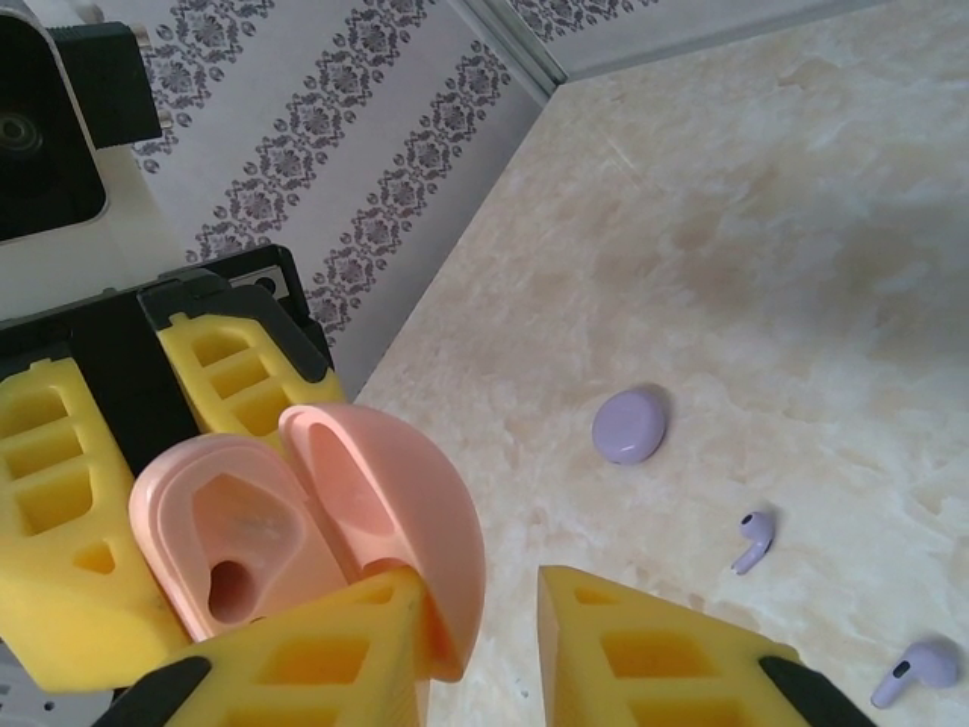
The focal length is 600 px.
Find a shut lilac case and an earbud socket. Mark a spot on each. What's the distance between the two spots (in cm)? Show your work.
Shut lilac case: pixel (632, 424), depth ≈ 37.4 cm
Earbud socket: pixel (227, 583), depth ≈ 8.7 cm
Offset across the image ≈ 13.0 cm
Depth offset = 37.4 − 8.7 = 28.7 cm
Straight-line distance = √(offset across the image² + depth offset²) = √(13.0² + 28.7²) = 31.5 cm
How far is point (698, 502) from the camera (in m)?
0.335
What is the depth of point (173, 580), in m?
0.080
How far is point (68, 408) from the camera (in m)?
0.107
